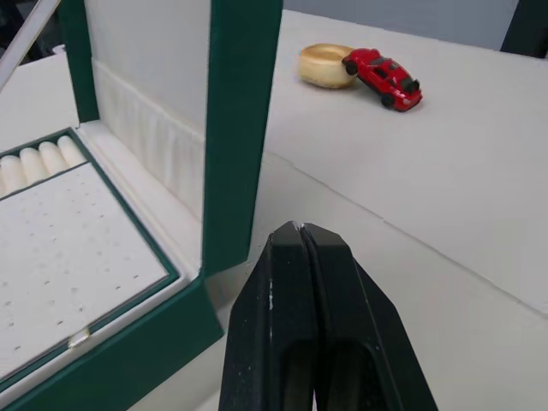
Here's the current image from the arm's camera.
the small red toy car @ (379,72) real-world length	4 inches.
